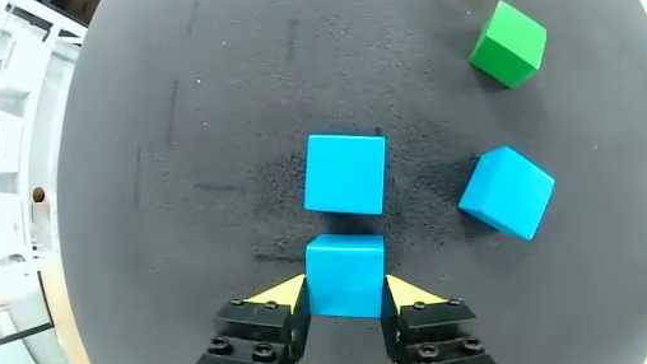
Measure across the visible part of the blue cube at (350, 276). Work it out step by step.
Physical size ~ 3.0 cm
Edge pixels: (306, 275), (384, 277)
Size in the image = sqrt((384 - 306)**2 + (277 - 275)**2) = 78 px
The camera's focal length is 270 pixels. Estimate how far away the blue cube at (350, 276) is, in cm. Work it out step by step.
Distance from the camera = focal length * physical size / size in the image = 270 * 3.0 / 78 = 10.4 cm
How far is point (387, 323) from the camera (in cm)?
8.9
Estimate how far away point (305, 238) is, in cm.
13.6
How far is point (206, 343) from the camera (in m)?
0.143
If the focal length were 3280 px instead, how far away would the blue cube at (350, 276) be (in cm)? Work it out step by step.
Distance from the camera = focal length * physical size / size in the image = 3280 * 3.0 / 78 = 126.2 cm
